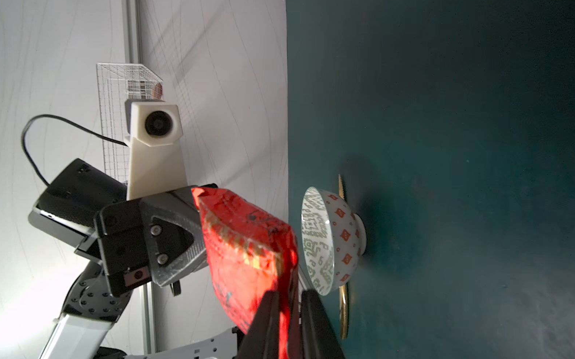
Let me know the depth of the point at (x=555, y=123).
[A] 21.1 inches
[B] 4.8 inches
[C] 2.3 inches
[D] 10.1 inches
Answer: [B] 4.8 inches
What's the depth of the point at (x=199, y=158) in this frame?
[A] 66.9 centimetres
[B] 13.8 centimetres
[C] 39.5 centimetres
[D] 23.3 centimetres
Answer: [A] 66.9 centimetres
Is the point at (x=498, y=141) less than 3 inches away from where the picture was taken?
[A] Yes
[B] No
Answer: [B] No
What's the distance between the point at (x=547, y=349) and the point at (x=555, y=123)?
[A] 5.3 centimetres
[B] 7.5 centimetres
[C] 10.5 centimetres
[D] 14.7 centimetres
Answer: [C] 10.5 centimetres
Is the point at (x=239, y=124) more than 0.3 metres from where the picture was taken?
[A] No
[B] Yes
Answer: [B] Yes
